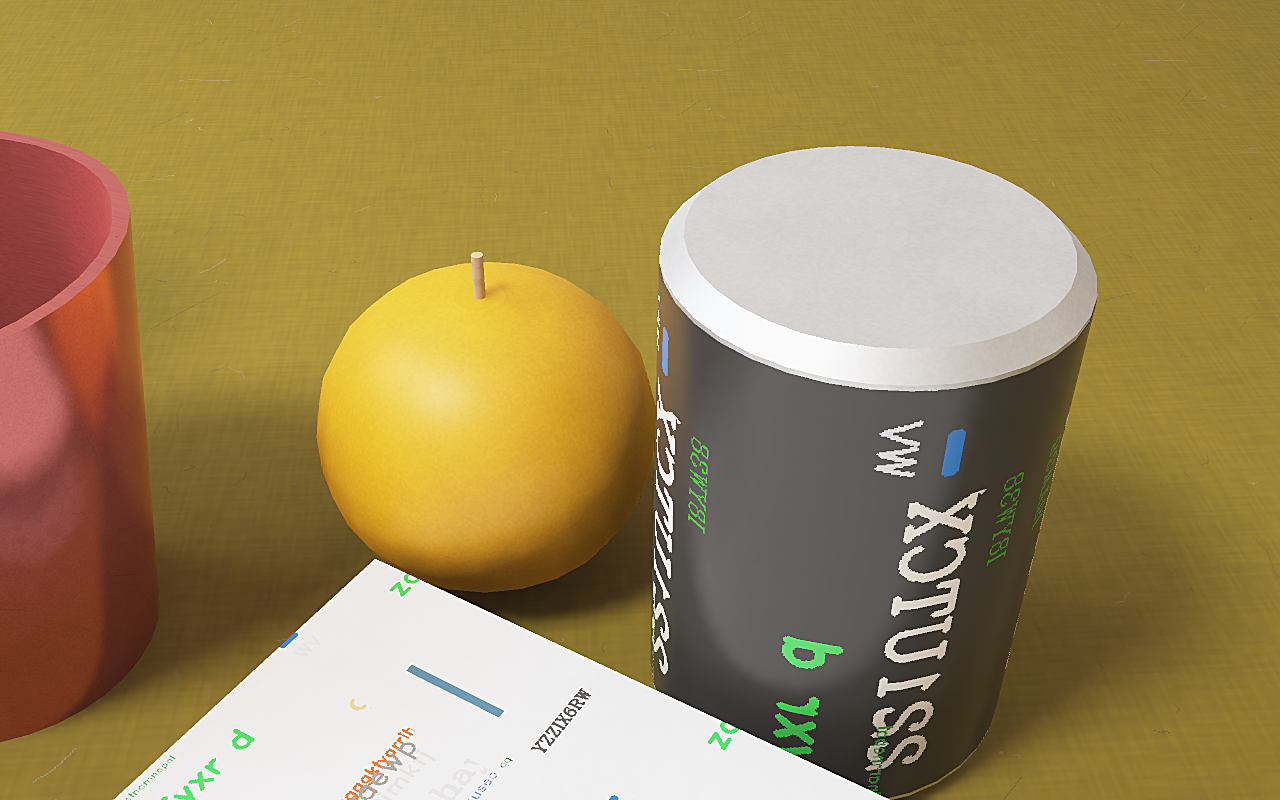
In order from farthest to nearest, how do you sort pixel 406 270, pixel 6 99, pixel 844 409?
pixel 6 99 → pixel 406 270 → pixel 844 409

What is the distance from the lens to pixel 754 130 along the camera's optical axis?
512mm

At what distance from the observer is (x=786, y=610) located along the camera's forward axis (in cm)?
24.5

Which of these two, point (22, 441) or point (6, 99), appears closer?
point (22, 441)

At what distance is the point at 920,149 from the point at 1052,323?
0.962 ft

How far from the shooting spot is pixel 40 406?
9.60 inches

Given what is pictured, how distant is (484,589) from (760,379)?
0.11 m

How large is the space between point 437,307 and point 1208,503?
0.20 metres

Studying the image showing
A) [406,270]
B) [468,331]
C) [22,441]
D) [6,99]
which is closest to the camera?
[22,441]

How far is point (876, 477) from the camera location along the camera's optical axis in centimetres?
22.3

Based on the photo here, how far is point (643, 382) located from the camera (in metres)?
0.31

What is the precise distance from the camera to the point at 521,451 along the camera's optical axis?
11.10 inches

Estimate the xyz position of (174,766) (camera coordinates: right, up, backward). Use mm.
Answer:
(-83, -65, -251)

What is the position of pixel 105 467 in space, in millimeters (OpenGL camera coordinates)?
(-102, -13, -268)

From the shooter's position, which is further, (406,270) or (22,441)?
(406,270)

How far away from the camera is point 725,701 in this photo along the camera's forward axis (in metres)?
0.27

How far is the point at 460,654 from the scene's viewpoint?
273 millimetres

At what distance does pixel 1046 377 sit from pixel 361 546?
0.18 m

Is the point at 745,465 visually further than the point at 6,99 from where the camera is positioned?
No

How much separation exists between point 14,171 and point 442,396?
0.10 meters

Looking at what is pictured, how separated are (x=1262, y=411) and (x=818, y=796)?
0.20 metres

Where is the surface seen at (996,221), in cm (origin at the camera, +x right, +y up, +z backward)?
(6.2, 3.1, -24.3)

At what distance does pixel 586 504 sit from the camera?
0.960 feet
